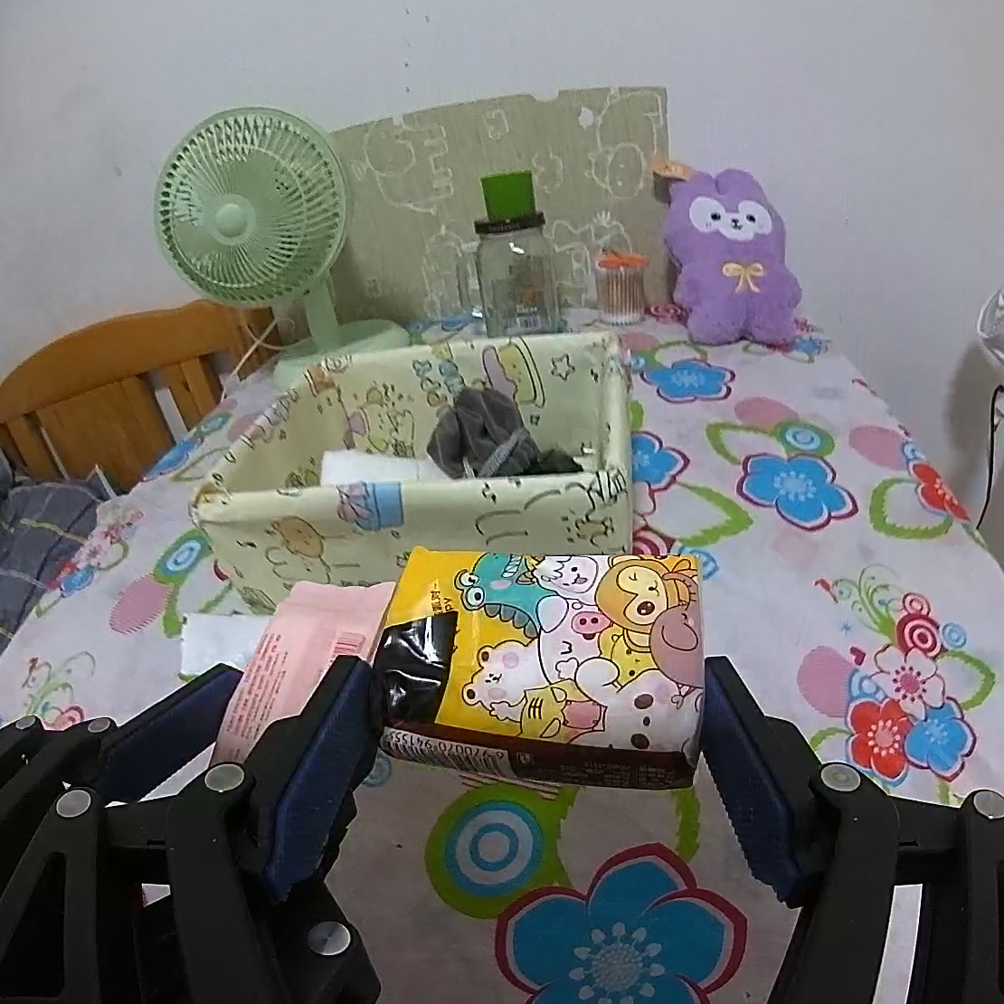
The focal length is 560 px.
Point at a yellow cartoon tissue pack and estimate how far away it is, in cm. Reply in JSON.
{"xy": [524, 667], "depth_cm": 11.2}
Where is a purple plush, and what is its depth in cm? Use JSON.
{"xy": [724, 234], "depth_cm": 50.1}
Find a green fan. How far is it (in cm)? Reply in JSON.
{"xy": [252, 206], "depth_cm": 41.1}
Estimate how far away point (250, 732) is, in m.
0.133
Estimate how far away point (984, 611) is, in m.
0.231
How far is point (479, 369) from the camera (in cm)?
33.0
